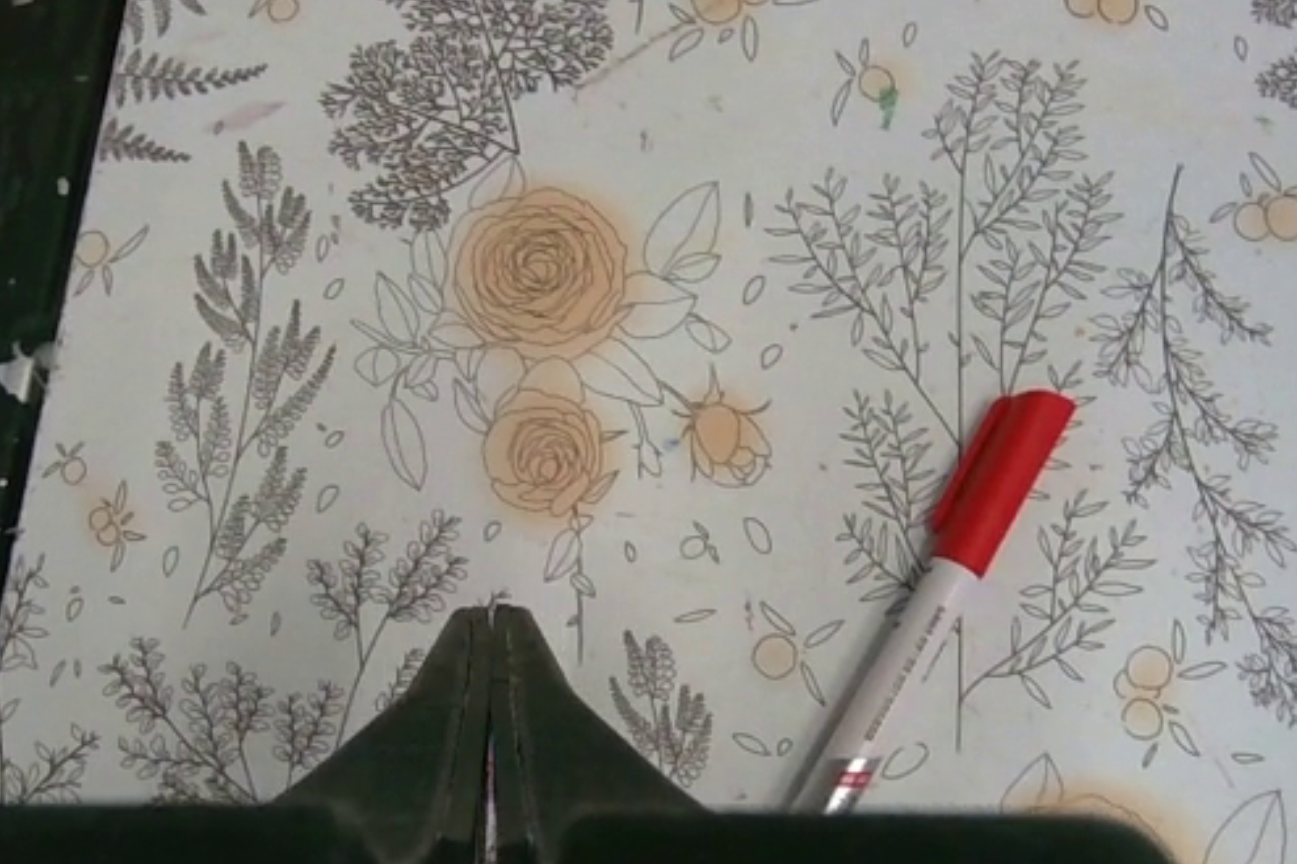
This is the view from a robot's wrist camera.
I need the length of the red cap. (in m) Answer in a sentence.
Measured end to end, the red cap is approximately 0.040 metres.
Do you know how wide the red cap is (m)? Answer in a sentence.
The estimated width of the red cap is 0.015 metres.
